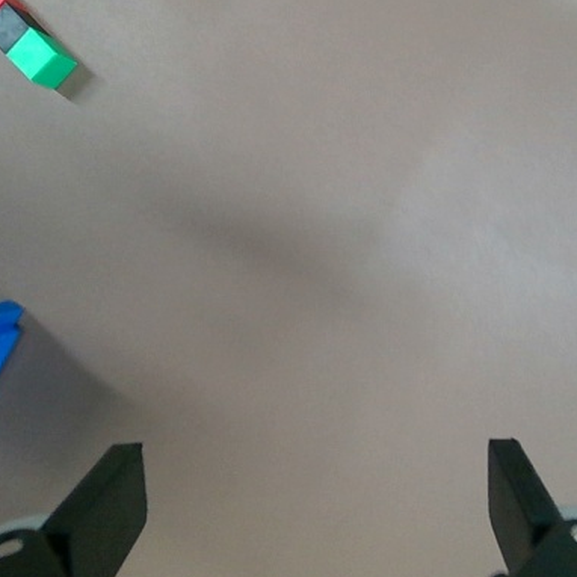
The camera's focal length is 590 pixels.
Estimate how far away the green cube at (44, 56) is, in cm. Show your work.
Actual size ~ 4.0 cm
Edges: (26, 75), (58, 43)
Apparent size = sqrt((58 - 26)**2 + (75 - 43)**2) = 45 px
Depth = focal length * actual size / apparent size = 590 * 4.0 / 45 = 52.4 cm
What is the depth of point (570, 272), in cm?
52.4
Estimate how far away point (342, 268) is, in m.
0.540
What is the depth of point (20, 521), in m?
0.568
